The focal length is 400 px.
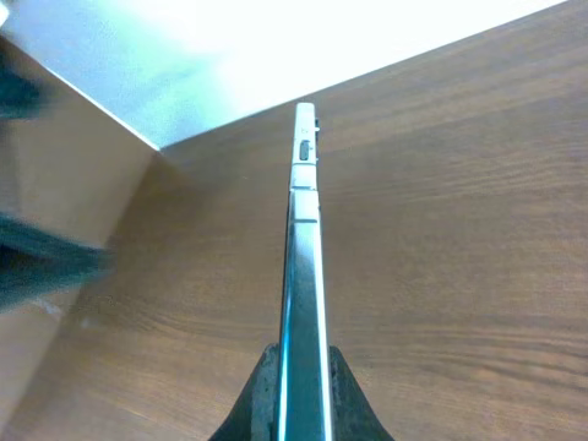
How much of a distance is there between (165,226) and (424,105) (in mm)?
482

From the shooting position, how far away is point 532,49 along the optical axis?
0.43m

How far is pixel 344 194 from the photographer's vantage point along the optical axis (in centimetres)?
48.2

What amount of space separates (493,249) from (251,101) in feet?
1.72

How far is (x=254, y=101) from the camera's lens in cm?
72.3

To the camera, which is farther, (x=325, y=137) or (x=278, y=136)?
(x=278, y=136)

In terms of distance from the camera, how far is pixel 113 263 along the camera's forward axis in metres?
0.77

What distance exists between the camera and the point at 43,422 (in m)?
0.61

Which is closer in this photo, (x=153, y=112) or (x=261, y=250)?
(x=261, y=250)

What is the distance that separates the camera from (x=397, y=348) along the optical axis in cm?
33.6

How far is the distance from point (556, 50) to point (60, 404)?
0.81 m

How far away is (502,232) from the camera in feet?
1.10

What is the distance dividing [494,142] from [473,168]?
3.4cm

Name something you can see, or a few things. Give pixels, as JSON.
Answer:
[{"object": "phone", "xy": [304, 233]}]

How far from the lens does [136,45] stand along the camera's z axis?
27.17 inches

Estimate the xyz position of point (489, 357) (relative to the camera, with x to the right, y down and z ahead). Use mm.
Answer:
(146, 102, 289)

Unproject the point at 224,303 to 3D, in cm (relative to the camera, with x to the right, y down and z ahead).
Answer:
(-8.6, 10.4, 50.5)

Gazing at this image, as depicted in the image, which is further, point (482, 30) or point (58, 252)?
point (482, 30)
